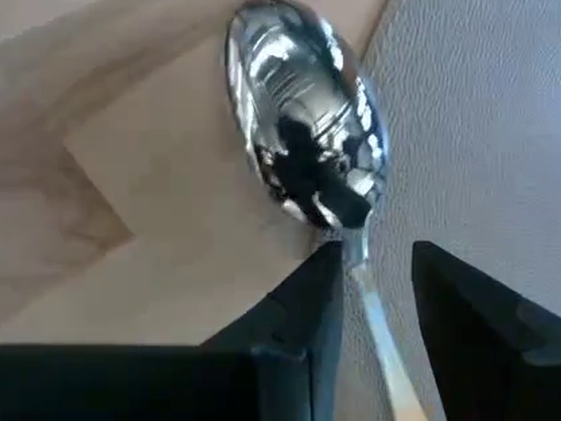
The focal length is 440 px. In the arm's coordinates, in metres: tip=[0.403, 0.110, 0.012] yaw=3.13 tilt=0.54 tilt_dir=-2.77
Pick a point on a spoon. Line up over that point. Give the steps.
Spoon: at (311, 125)
Spot straight below the gripper: (353, 254)
Error right in the image ≈ -0.018 m
Error up in the image ≈ 0.034 m
Image right, in the arm's axes = (cos(yaw), sin(yaw)) = (cos(3.13), sin(3.13)) = (-1.000, 0.012)
Image up, in the arm's axes = (-sin(yaw), cos(yaw)) = (-0.012, -1.000)
Move = error right × image right + error up × image up = -0.018 × (-1.000, 0.012) + 0.034 × (-0.012, -1.000) = (0.018, -0.034) m
Goal = tip + move = (0.403, 0.110) + (0.018, -0.034) = (0.421, 0.076) m
Distance to move = √(0.018² + (-0.034)²) = 0.038 m
Lined up before moving (within 0.02 m)? 0.038 ≥ 0.02, so no
